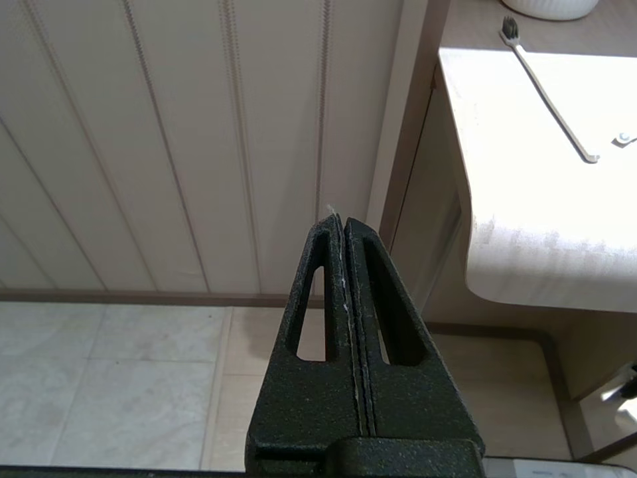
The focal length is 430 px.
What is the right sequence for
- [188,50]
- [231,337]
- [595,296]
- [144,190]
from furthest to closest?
[231,337], [144,190], [188,50], [595,296]

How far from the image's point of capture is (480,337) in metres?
1.03

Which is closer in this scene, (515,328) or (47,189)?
(47,189)

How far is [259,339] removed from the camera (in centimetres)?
99.1

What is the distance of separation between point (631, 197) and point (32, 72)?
69.8cm

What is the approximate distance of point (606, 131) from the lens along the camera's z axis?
1.144 ft

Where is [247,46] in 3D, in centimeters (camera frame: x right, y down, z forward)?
(-9.1, -24.7, 55.3)

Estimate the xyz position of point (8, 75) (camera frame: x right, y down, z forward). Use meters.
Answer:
(-0.430, -0.227, 0.584)

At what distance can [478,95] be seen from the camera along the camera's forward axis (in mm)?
375

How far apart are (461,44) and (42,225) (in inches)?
32.94

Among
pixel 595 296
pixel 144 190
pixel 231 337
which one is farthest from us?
pixel 231 337

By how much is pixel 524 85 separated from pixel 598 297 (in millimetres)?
190

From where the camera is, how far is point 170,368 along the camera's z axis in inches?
37.32

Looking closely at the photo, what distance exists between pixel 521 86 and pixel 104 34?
1.612 feet

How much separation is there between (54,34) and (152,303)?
66.9 cm

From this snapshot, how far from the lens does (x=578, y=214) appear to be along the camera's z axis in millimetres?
296

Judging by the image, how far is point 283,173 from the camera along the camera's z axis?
0.73m

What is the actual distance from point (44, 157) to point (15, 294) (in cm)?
52.9

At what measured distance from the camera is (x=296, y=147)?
26.85 inches

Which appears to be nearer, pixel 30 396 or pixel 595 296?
pixel 595 296

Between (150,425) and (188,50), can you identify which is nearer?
(188,50)

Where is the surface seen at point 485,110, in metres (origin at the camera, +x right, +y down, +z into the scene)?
(0.138, -0.107, 0.363)

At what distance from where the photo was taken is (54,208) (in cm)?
80.8
